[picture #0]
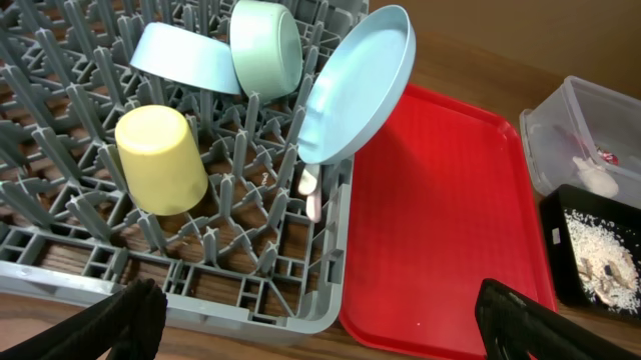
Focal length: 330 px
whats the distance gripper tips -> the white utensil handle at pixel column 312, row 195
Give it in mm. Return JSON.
{"value_mm": 261}
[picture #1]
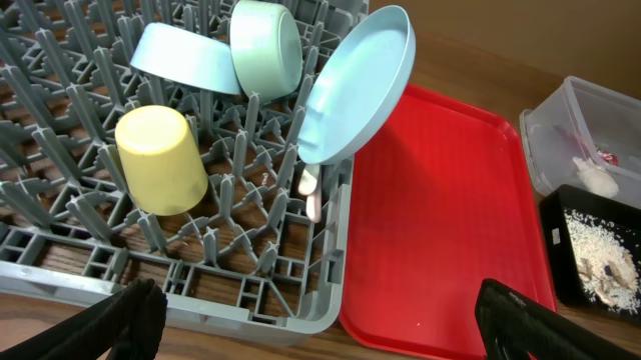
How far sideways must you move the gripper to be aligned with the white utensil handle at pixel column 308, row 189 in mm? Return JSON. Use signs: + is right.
{"right_mm": -13}
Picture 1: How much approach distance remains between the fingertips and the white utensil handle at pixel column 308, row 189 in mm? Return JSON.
{"value_mm": 244}
